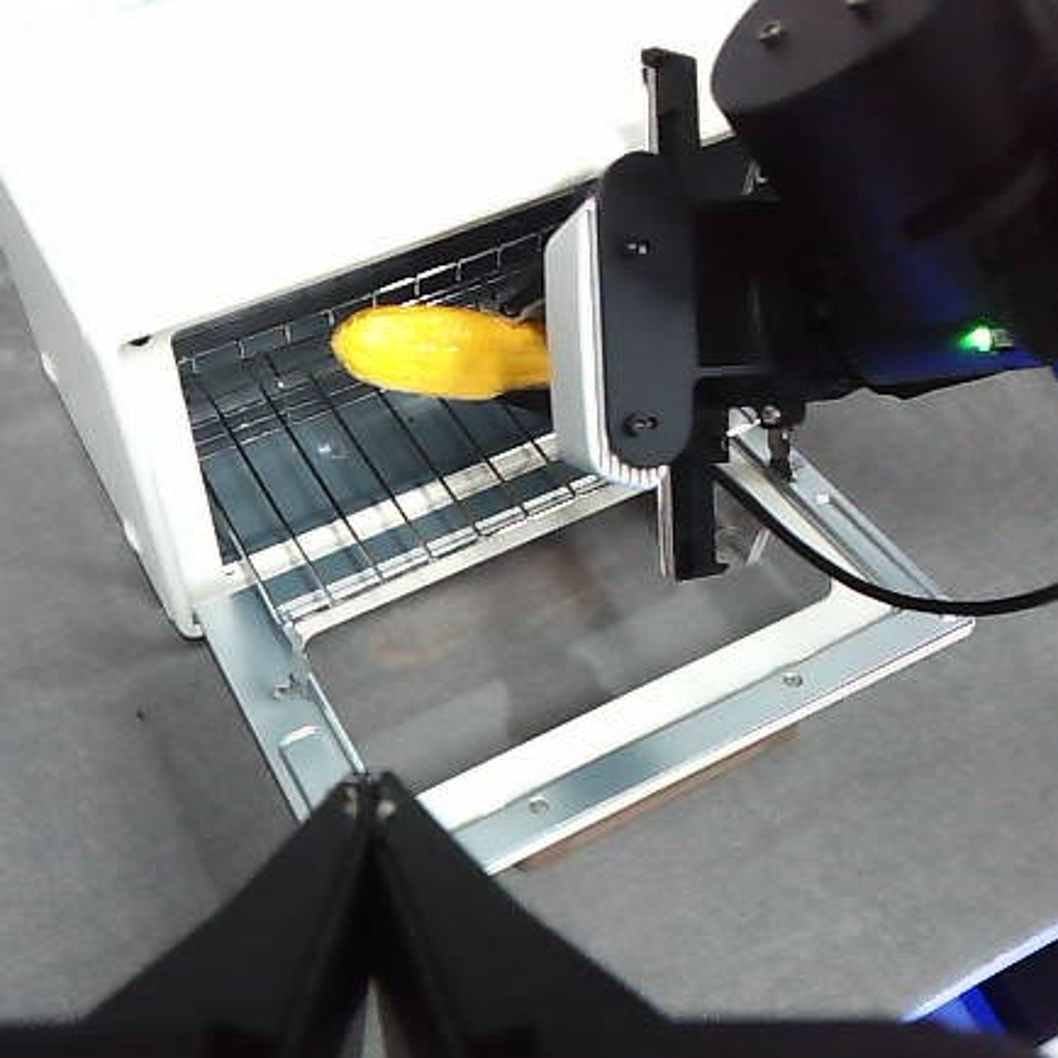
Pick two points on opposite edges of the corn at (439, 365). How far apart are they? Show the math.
Actual size ≈ 2.8 cm
Edges: (437, 396), (445, 309)
Apparent size = √((445 - 437)² + (396 - 309)²) = 87 px
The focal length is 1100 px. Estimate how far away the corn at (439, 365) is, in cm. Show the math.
Distance = focal length × actual size / apparent size = 1100 × 2.8 / 87 = 35.4 cm
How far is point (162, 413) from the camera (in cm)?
38.5
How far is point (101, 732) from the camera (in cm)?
49.2
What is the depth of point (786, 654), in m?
0.46
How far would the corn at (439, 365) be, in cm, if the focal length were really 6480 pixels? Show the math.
Distance = focal length × actual size / apparent size = 6480 × 2.8 / 87 = 208.6 cm
